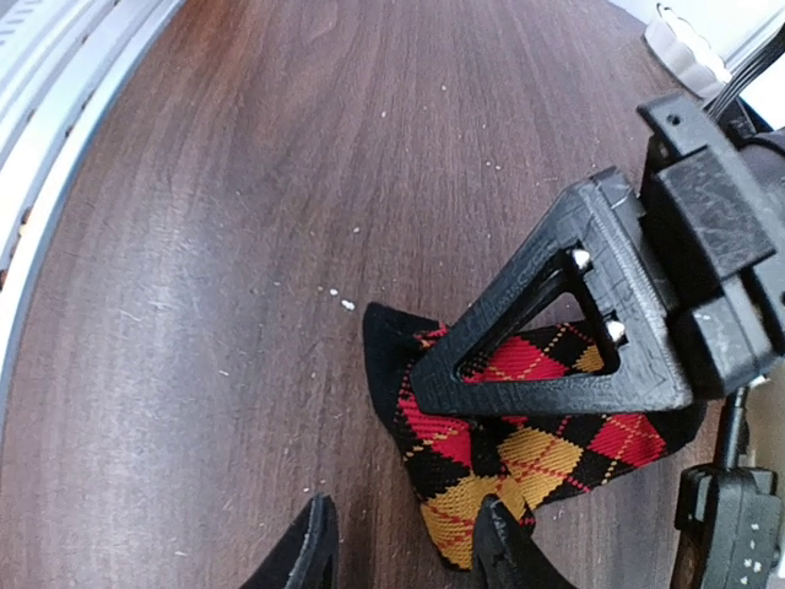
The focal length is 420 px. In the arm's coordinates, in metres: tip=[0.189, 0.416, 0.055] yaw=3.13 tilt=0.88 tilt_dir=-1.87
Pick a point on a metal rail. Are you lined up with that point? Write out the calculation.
Metal rail: at (69, 98)
Spot straight below the gripper: (364, 501)
Error right in the image ~ -0.158 m
Error up in the image ~ 0.159 m
Image right, in the arm's axes = (cos(yaw), sin(yaw)) = (cos(3.13), sin(3.13)) = (-1.000, 0.012)
Image up, in the arm's axes = (-sin(yaw), cos(yaw)) = (-0.012, -1.000)
Move = error right * image right + error up * image up = -0.158 * (-1.000, 0.012) + 0.159 * (-0.012, -1.000) = (0.156, -0.161) m
Target = tip + move = (0.189, 0.416) + (0.156, -0.161) = (0.345, 0.255) m
Length of the move = sqrt(0.156**2 + (-0.161)**2) = 0.224 m
Lined up (within 0.02 m)? 0.224 >= 0.02, so no
